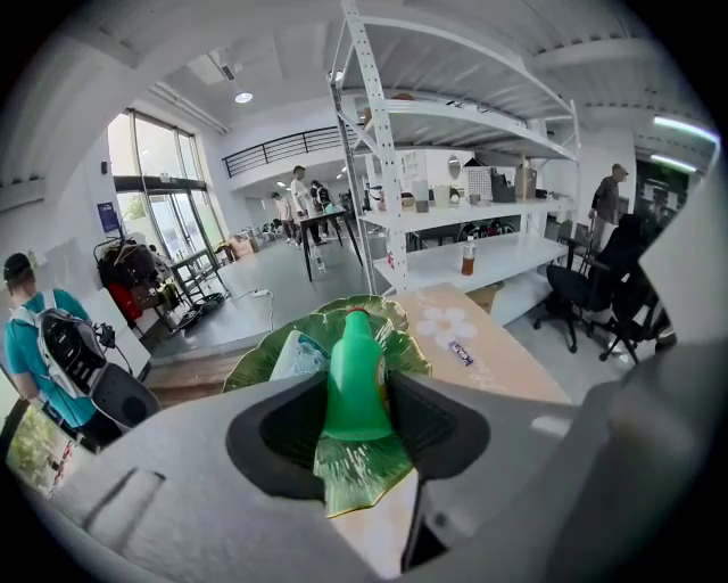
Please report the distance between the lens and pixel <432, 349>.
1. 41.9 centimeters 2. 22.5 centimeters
1. 41.9 centimeters

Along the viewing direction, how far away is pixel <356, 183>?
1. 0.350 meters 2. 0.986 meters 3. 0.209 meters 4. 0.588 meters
2. 0.986 meters

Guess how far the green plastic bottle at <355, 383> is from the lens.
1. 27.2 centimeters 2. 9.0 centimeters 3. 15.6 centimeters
2. 9.0 centimeters

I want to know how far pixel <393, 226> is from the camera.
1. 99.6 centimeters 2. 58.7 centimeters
2. 58.7 centimeters

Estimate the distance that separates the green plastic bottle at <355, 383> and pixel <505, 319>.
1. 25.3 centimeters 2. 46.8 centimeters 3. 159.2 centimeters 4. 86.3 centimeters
3. 159.2 centimeters

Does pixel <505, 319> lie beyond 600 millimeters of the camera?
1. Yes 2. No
1. Yes

